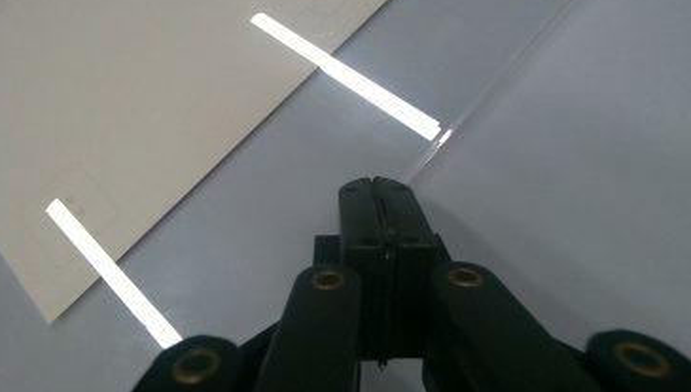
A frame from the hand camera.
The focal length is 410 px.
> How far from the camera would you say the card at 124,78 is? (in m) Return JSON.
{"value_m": 0.173}
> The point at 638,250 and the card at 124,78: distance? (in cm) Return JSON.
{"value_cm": 20.7}
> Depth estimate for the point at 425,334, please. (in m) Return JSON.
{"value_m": 0.081}
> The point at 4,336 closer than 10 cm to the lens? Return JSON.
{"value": false}
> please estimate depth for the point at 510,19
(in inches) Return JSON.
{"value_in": 6.4}
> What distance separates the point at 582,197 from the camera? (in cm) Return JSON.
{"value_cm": 14.3}
